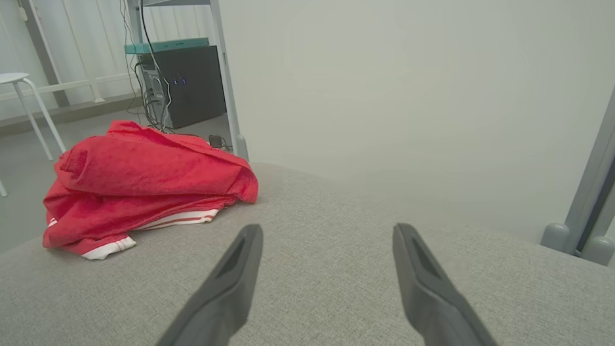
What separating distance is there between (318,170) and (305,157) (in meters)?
0.064

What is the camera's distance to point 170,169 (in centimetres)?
38.9

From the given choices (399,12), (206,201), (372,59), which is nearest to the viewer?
(206,201)

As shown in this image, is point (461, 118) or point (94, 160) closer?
point (94, 160)

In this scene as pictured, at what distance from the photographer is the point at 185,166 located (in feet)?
1.324

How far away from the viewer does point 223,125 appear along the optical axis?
7.319 ft

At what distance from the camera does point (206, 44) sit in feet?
7.339

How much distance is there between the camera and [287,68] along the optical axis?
919 mm

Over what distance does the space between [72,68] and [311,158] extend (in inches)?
100.45

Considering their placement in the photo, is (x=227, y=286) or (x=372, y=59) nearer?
(x=227, y=286)

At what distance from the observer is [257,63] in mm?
988

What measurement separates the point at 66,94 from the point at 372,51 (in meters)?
2.813

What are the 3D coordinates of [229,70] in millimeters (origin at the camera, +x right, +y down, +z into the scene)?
(-249, -328, 1084)

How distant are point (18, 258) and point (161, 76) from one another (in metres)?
1.869

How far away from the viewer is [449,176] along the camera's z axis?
0.694 m

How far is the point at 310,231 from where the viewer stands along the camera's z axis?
36.5cm

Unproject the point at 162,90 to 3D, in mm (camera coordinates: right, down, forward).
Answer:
(-886, -505, 2069)

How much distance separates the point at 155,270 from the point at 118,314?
0.056 meters

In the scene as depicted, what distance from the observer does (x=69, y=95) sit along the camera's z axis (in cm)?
265.4

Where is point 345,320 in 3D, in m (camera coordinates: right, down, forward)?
(0.030, 0.116, 0.242)

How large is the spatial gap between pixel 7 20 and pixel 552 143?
3.180 meters

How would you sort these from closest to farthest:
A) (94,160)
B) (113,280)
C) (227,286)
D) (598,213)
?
(227,286), (113,280), (94,160), (598,213)
